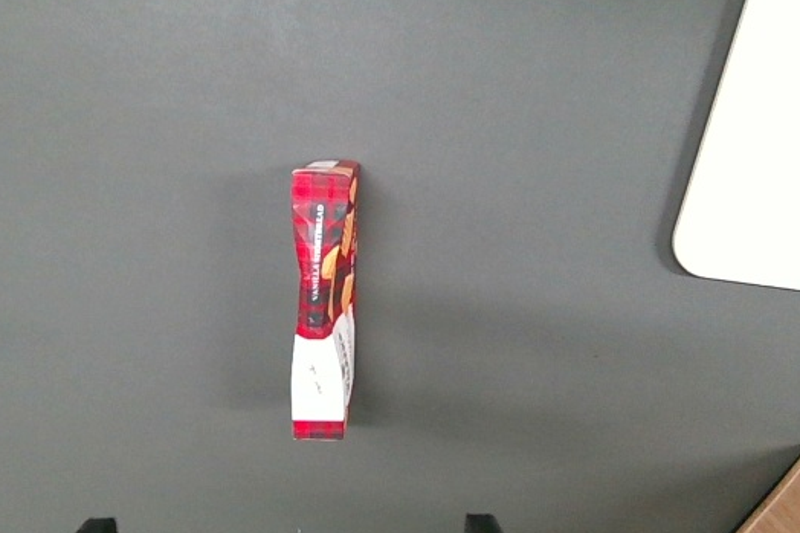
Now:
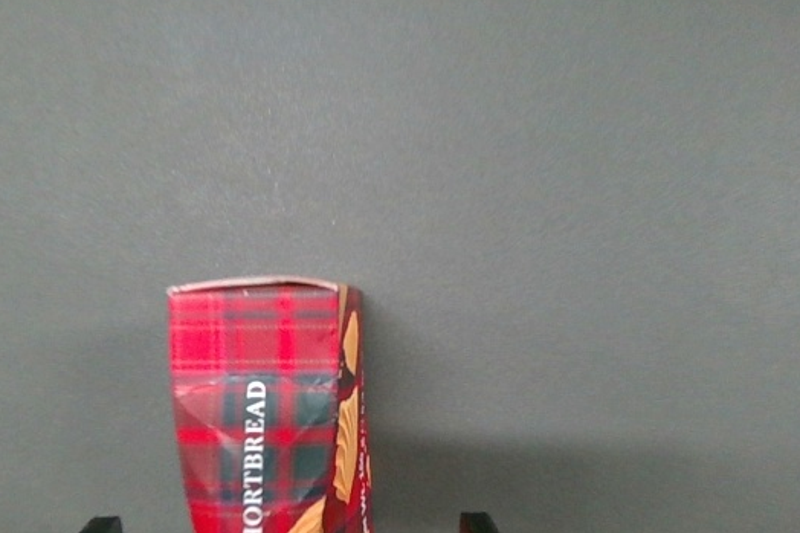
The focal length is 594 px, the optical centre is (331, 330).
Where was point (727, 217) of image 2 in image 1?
[536, 139]
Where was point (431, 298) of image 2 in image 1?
[393, 168]
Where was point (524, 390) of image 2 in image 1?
[431, 215]
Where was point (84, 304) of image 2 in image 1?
[227, 160]
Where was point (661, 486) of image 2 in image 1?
[488, 263]
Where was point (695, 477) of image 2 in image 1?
[503, 260]
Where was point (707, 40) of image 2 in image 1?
[540, 48]
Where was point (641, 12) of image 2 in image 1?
[510, 30]
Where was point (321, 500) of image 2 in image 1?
[339, 243]
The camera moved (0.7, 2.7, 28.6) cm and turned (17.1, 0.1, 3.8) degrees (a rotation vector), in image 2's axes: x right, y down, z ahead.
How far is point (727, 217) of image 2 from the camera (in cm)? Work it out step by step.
Same point in image 1: (536, 139)
Lens distortion: small
Without the rotation = (536, 139) rotated by (-17.1, -0.1, -3.8) degrees = (518, 310)
Disparity in x = 518 - 727 = -209 px
Pixels from centre = 518 - 331 = 187 px
Depth = (focal length * move right - pixels from centre * move ahead) / disparity = (594 * 0.7 - 187 * 28.6) / (-209) = (415.8 - 5348.2) / (-209) = -4932.4 / (-209) = 23.6 cm
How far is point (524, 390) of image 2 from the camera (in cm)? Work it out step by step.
Same point in image 1: (431, 215)
Lens distortion: small
Without the rotation = (431, 215) rotated by (-17.1, -0.1, -3.8) degrees = (427, 388)
Disparity in x = 427 - 524 = -97 px
Pixels from centre = 427 - 331 = 96 px
Depth = (focal length * move right - pixels from centre * move ahead) / disparity = (594 * 0.7 - 96 * 28.6) / (-97) = (415.8 - 2745.6) / (-97) = -2329.8 / (-97) = 24.0 cm
